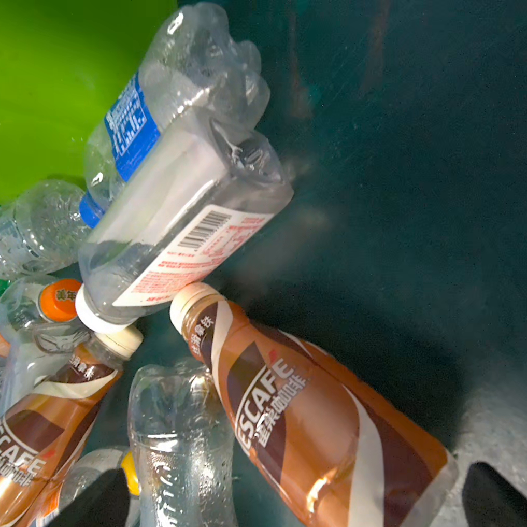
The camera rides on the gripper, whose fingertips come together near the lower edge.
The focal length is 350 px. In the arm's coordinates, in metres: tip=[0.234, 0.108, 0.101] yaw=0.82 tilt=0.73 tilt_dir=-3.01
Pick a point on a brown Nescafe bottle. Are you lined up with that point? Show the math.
Brown Nescafe bottle: at (363, 475)
Spot straight below the gripper: (343, 428)
Error right in the image ≈ 0.010 m
Error up in the image ≈ -0.010 m
Image right, in the arm's axes = (cos(yaw), sin(yaw)) = (cos(0.82), sin(0.82)) = (0.682, 0.731)
Image up, in the arm's axes = (-sin(yaw), cos(yaw)) = (-0.731, 0.682)
Move = error right × image right + error up × image up = 0.010 × (0.682, 0.731) + (-0.010) × (-0.731, 0.682) = (0.014, 0.000) m
New position = tip + move = (0.234, 0.108) + (0.014, 0.000) = (0.248, 0.108) m
Length of the move = √(0.014² + 0.000²) = 0.014 m
Lined up (within 0.02 m)? 0.014 < 0.02, so yes
